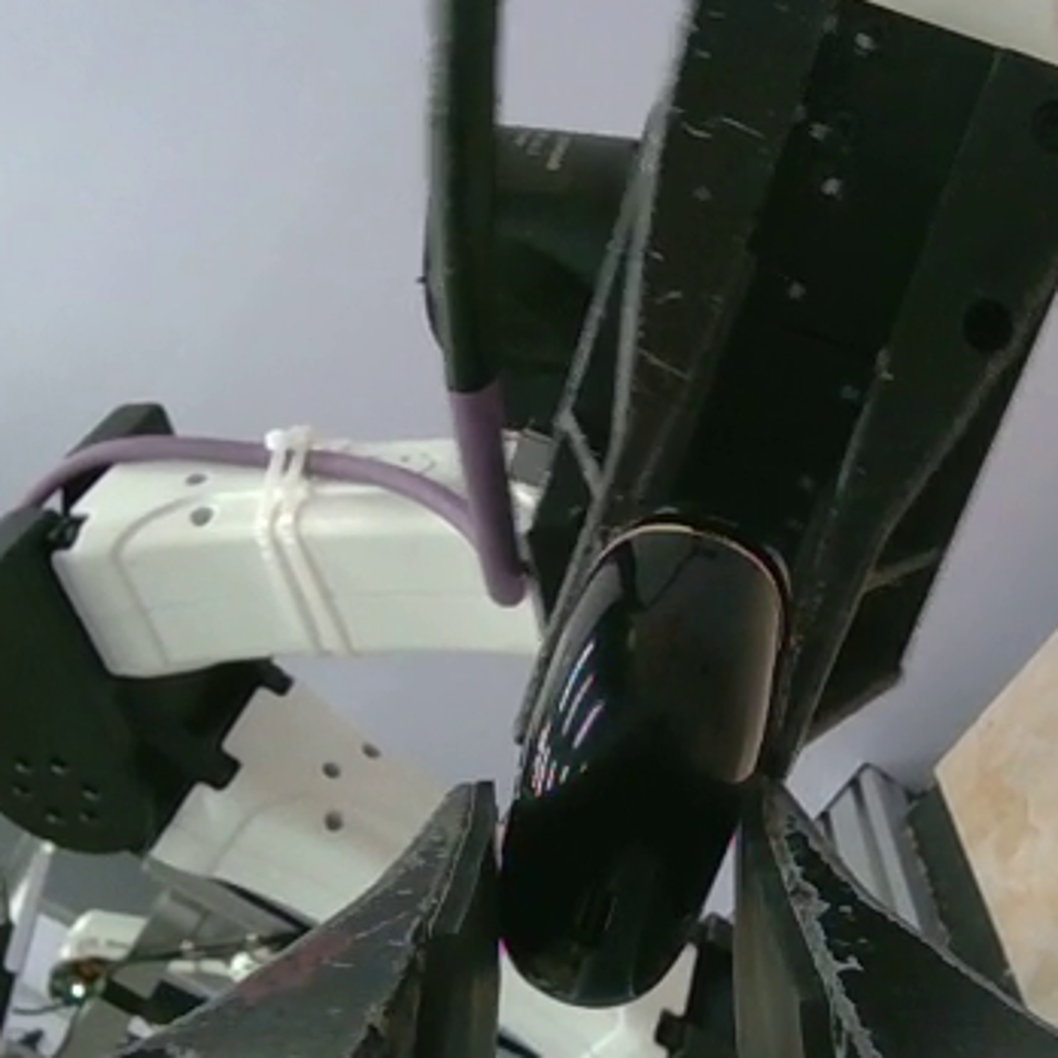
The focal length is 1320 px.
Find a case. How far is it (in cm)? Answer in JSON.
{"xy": [636, 740], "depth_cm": 12.4}
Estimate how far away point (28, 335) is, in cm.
72.8
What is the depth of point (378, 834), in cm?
45.9
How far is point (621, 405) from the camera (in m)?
0.181
